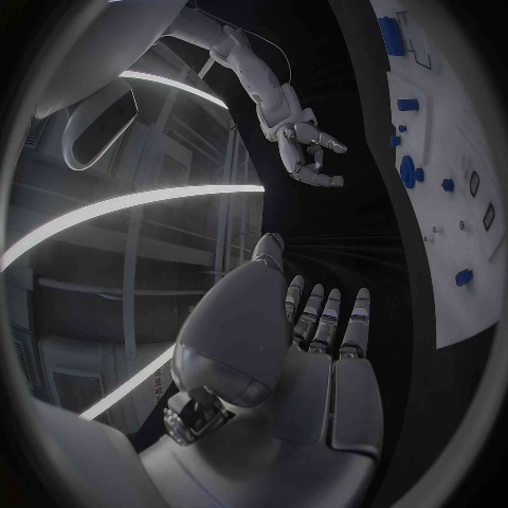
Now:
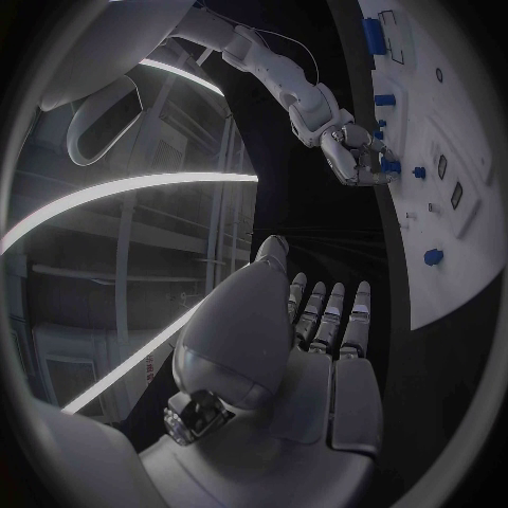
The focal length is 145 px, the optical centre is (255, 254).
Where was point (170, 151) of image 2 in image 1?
[176, 165]
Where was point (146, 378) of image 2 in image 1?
[154, 392]
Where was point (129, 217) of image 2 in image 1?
[136, 232]
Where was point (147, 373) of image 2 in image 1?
[155, 386]
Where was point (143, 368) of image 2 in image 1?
[151, 382]
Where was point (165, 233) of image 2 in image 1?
[172, 247]
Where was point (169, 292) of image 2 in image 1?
[177, 306]
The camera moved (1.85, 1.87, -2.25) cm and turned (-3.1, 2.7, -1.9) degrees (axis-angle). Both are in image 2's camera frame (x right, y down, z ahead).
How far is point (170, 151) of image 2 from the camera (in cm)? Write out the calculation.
In image 1: (176, 165)
Lens distortion: too large to triangulate
Estimated depth ~ 204.8 cm
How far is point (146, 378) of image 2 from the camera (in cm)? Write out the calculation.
In image 1: (154, 392)
Lens distortion: too large to triangulate
Estimated depth ~ 165.4 cm
